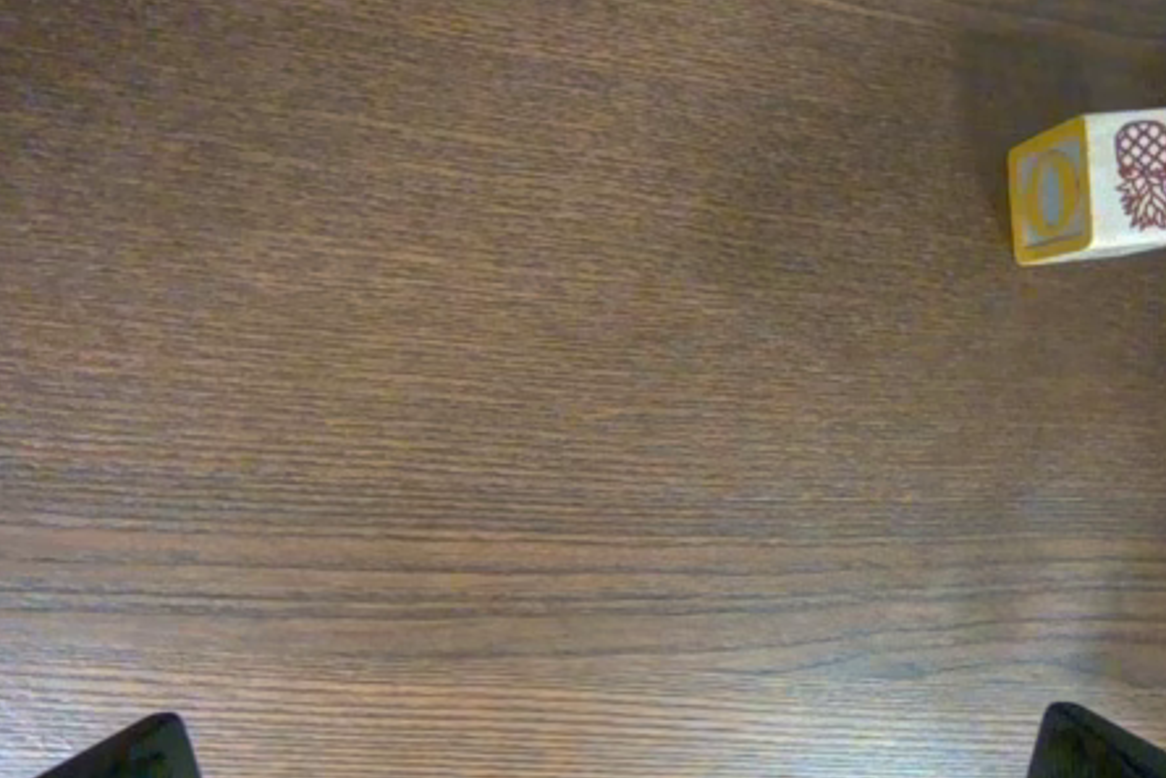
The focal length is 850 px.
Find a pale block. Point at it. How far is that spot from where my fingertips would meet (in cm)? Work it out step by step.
Where the fingertips would meet: pixel (611, 759), depth ≈ 9.5 cm
Pale block: pixel (1109, 171), depth ≈ 19.1 cm
Ahead = object depth - fingertip depth = 19.1 - 9.5 = 9.6 cm
Right of the fingertips ≈ 11.1 cm
Down from the fingertips ≈ -9.9 cm
Distance = √(ahead² + right² + down²) = √(9.6² + 11.1² + (-9.9)²) = 17.7 cm
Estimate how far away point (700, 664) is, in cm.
21.7
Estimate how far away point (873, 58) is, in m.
0.212
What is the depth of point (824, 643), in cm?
22.2
